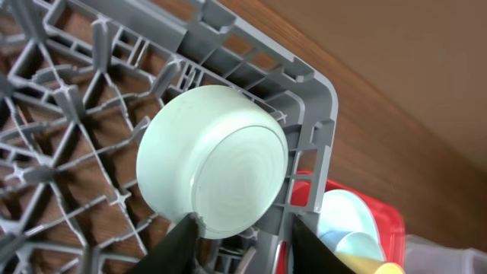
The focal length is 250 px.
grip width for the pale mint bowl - 0.107 metres
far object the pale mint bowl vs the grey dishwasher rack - the grey dishwasher rack
